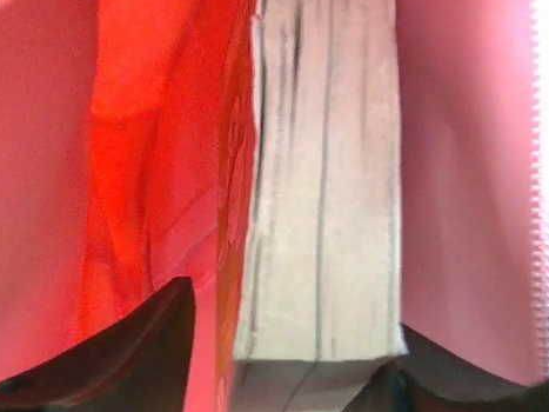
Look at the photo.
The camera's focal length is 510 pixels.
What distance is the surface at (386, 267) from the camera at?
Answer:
9.1 cm
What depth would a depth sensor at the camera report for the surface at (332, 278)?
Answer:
8.9 cm
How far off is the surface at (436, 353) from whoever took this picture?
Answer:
8.9 cm
